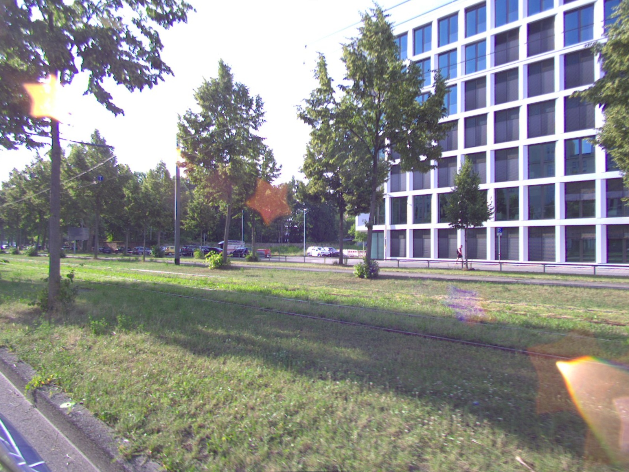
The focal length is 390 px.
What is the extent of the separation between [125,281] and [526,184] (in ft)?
104

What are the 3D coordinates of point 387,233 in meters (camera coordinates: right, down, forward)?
(7.91, -0.33, 42.38)

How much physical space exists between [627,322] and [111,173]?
124ft

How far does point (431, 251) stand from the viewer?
127 feet

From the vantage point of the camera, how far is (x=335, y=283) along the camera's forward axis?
49.5 feet

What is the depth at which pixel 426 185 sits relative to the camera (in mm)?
39686

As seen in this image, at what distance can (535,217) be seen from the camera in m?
33.1

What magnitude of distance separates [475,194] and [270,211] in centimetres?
1859

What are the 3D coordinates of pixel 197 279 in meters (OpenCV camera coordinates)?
(-5.01, 1.82, 16.89)

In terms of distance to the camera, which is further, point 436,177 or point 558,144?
point 436,177

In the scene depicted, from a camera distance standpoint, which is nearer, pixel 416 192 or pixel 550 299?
pixel 550 299

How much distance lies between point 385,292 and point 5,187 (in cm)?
6226

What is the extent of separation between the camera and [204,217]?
141 ft

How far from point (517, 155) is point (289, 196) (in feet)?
67.5

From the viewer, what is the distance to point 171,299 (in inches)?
411

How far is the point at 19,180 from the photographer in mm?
47112

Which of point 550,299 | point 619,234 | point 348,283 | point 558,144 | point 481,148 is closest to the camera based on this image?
point 550,299

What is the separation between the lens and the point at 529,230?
33.3 metres

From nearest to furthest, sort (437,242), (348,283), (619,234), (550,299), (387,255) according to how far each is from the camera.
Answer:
(550,299) < (348,283) < (619,234) < (437,242) < (387,255)

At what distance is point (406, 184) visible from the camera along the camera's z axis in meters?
40.8

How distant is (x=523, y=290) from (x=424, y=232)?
94.5 feet

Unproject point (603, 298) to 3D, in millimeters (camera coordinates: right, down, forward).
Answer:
(7344, 1539, 9950)

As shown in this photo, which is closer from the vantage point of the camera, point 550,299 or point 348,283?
point 550,299
